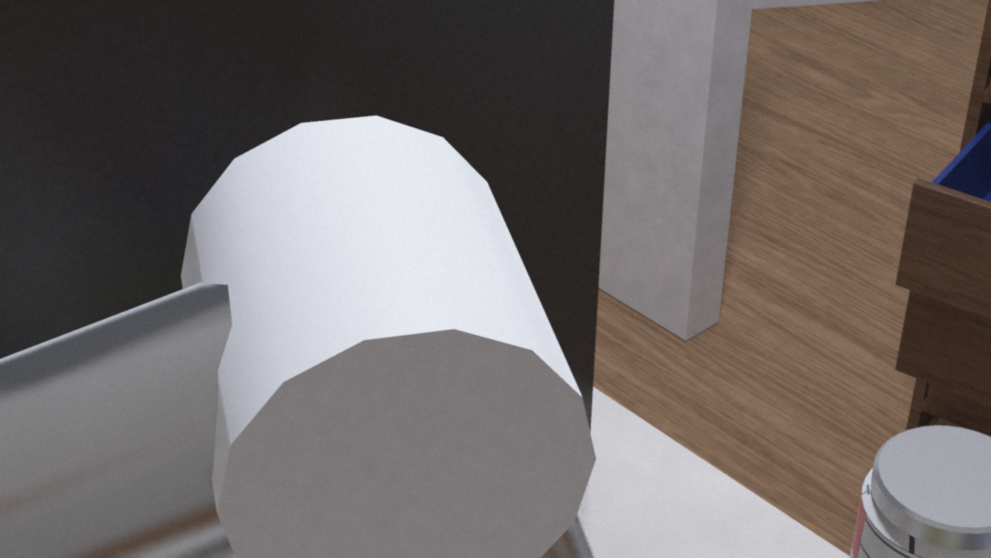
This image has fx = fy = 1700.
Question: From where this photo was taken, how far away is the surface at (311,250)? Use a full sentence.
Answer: In camera coordinates, the surface at (311,250) has a depth of 47.0 cm.

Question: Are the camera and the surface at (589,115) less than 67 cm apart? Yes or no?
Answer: no

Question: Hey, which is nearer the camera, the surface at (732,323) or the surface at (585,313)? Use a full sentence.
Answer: Between the surface at (585,313) and the surface at (732,323), the nearer to the camera turns out to be the surface at (585,313).

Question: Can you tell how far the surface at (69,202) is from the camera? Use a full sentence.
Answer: The surface at (69,202) has a depth from the camera of 66.8 cm.

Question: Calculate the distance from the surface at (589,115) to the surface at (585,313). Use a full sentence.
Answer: The vector from the surface at (589,115) to the surface at (585,313) has a length of 13.6 cm.

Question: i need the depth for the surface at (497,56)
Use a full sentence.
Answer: The range from the camera to the surface at (497,56) is 84.0 cm.

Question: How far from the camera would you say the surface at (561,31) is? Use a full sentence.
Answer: The camera sees the surface at (561,31) at a depth of 87.6 cm.

